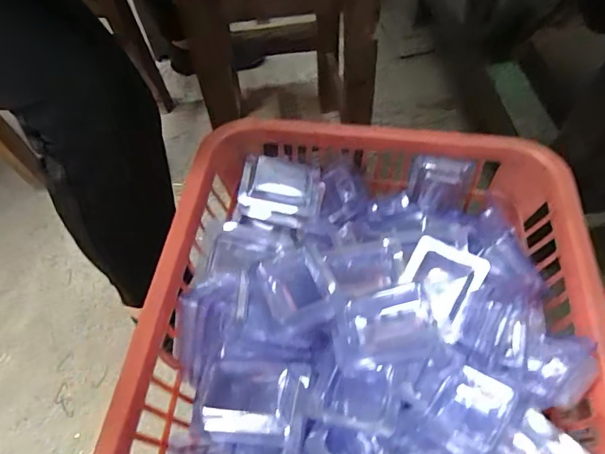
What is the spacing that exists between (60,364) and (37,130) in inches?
19.75

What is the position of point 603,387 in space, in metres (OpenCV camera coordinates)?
(0.228, 0.122, 0.325)

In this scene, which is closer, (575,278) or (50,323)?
(575,278)

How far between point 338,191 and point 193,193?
0.571ft

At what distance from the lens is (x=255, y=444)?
1.034 feet

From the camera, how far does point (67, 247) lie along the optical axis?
2.894 feet

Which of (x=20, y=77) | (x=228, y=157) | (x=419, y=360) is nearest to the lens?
(x=419, y=360)

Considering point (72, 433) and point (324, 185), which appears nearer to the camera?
point (324, 185)

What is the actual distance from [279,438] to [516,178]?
1.185ft

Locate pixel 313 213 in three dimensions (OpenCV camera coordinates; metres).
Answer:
(0.012, -0.014, 0.486)

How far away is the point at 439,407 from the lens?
0.342 m

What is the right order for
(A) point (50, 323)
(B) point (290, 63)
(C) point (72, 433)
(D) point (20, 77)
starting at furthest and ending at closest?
(B) point (290, 63), (A) point (50, 323), (C) point (72, 433), (D) point (20, 77)

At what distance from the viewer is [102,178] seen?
0.462 metres

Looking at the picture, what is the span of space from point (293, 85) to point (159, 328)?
2.763 feet

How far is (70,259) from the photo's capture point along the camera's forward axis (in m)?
0.869

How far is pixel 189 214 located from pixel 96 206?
11.8 cm

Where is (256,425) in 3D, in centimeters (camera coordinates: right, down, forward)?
(-3.4, 14.6, 32.0)

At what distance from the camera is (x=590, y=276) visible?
376mm

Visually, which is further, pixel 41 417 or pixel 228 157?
pixel 41 417

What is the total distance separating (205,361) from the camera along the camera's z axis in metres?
0.374

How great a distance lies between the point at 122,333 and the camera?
0.775m

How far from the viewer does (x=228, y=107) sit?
68.2 centimetres

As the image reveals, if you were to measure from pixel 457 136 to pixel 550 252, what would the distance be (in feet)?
0.506
